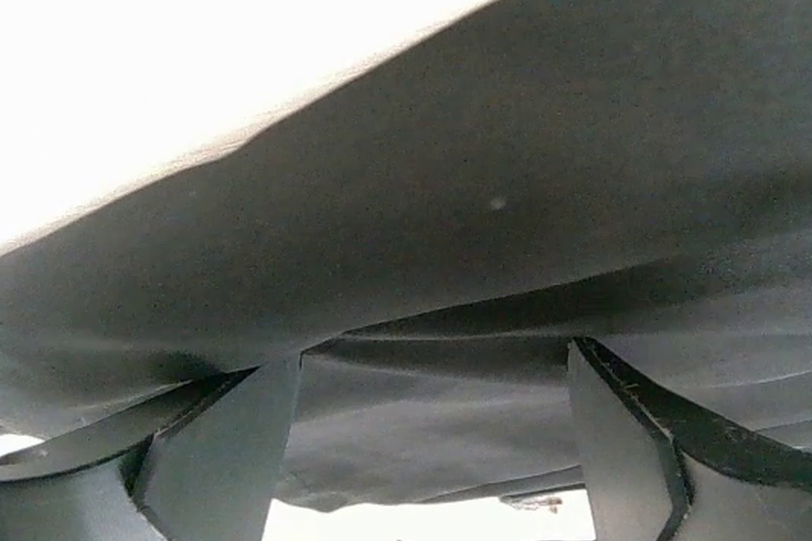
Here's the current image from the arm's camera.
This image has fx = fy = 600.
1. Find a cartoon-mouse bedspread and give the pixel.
Not in view.
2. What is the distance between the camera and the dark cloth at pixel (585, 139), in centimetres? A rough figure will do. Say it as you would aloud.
Eight centimetres.
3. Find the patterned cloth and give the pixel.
Not found.
